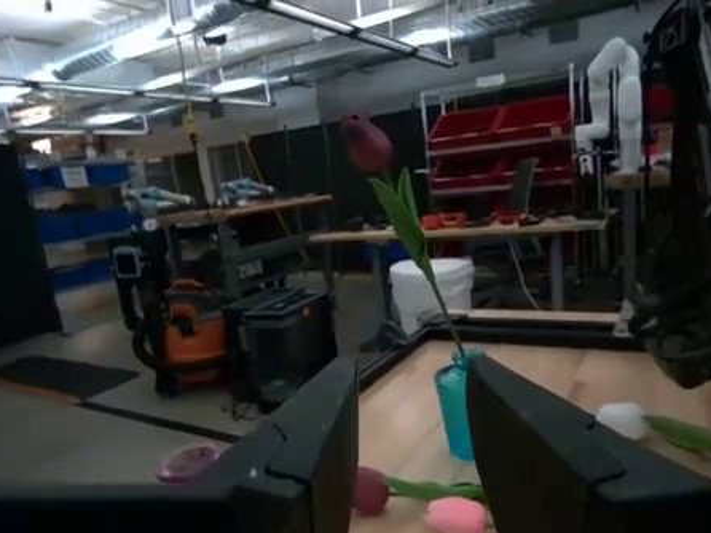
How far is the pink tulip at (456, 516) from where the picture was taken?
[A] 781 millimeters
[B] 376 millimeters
B
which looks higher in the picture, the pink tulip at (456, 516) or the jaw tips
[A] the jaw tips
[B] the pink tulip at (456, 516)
A
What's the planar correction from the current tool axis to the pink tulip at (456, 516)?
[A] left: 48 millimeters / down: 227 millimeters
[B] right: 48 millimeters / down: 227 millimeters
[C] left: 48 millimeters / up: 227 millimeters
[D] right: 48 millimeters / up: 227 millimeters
B
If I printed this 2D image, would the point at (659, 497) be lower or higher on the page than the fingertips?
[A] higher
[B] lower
B
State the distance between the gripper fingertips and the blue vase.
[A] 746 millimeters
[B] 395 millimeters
B
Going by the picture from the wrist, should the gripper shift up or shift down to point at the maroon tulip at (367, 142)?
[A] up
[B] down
A
